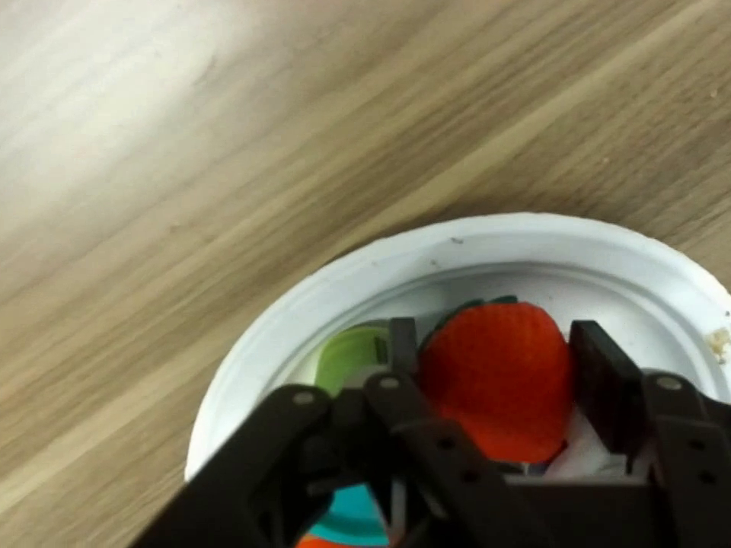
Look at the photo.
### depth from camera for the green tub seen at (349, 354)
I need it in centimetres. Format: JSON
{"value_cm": 18.8}

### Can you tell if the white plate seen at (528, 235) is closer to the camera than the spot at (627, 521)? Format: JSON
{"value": false}

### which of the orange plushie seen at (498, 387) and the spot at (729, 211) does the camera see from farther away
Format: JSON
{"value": "spot at (729, 211)"}

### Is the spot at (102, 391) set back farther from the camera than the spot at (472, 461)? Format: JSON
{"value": true}

